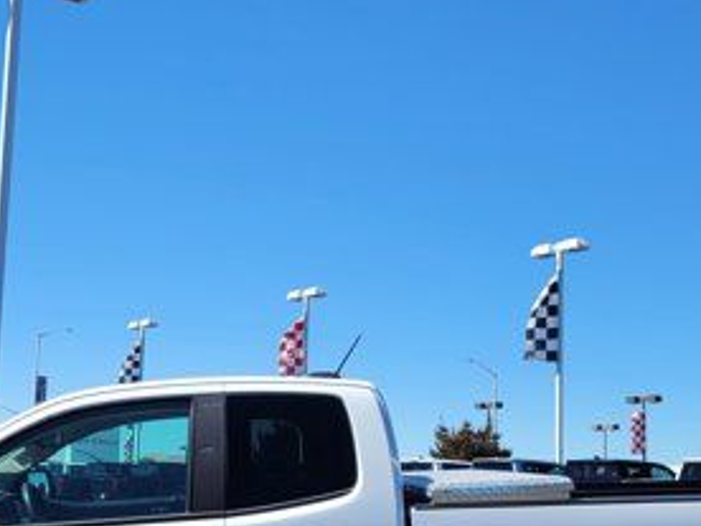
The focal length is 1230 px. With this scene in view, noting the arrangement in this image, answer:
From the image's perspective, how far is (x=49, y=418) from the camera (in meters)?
4.87

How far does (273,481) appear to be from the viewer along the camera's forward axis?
4.85 metres

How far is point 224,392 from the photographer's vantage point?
16.5ft

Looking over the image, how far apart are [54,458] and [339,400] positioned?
1.19m

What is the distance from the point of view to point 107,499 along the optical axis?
191 inches

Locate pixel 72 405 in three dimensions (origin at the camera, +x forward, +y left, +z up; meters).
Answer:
(4.92, 1.14, -0.58)

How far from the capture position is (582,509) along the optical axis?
15.8 ft

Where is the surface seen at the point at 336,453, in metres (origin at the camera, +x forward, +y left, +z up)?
(4.93, 0.06, -0.77)

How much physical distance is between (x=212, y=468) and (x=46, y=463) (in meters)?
0.68

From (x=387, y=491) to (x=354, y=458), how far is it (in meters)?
0.21

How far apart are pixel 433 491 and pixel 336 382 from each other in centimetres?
61

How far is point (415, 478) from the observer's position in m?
5.25

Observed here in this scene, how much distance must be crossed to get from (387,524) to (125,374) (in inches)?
1124

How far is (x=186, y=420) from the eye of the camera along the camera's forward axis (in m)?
4.96

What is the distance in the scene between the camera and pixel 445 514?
477 centimetres

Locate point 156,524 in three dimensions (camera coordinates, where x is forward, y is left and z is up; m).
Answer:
(4.67, 0.75, -1.02)

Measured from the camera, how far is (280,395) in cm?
508
